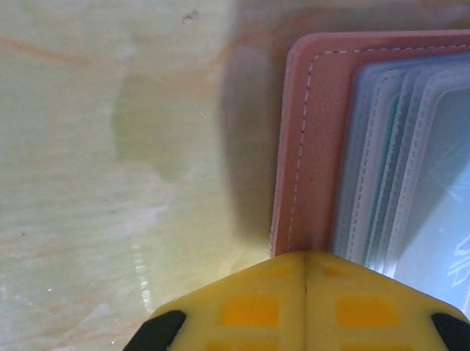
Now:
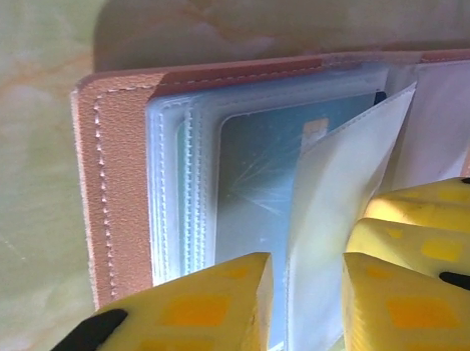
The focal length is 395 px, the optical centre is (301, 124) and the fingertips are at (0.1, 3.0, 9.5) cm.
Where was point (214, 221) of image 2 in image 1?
[409, 207]
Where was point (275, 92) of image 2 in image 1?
out of view
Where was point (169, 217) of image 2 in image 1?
[364, 199]
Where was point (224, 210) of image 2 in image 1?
[419, 195]
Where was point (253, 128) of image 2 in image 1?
[461, 105]
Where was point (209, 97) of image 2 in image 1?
[425, 67]
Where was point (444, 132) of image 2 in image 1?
out of view
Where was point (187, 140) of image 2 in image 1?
[398, 115]
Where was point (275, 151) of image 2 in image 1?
out of view
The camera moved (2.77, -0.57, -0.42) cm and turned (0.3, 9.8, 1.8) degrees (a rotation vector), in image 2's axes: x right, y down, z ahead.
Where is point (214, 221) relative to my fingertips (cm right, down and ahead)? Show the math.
Same point in image 1: (409, 207)
Lens distortion: small
Without the rotation = (409, 207) rotated by (-0.3, -9.8, -1.8) degrees = (342, 204)
Disparity in x = 342 - 214 = 128 px
Pixels from centre = 342 - 301 = 41 px
Depth = (focal length · move right - pixels from centre · move ahead) / disparity = (395 · 2.77 - 41 · (-0.42)) / 128 = (1094.15 - (-17.22)) / 128 = 1111.37 / 128 = 8.7 cm
Right of the camera = (x - centre x) · depth / focal length = (214 - 301) · 8.7 / 395 = -1.9 cm
Down from the camera = (y - centre y) · depth / focal length = (221 - 124) · 8.7 / 395 = 2.1 cm
Offset = (right, down, depth) - fingertips = (-1.9, 2.1, 8.7) - (0.1, 3.0, 9.5) = (-2.0, -0.9, -0.8) cm
Would the fingertips close on that exact spot? maybe
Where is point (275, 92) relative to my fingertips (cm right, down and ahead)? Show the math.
Same point in image 1: out of view, so can't triangulate
Depth ≈ 8.9 cm
Right of the camera = (x - centre x) · depth / focal length = (275 - 301) · 8.9 / 395 = -0.6 cm
Down from the camera = (y - centre y) · depth / focal length = (92 - 124) · 8.9 / 395 = -0.7 cm
Offset = (right, down, depth) - fingertips = (-0.6, -0.7, 8.9) - (0.1, 3.0, 9.5) = (-0.7, -3.7, -0.6) cm
Would the fingertips close on that exact spot? no
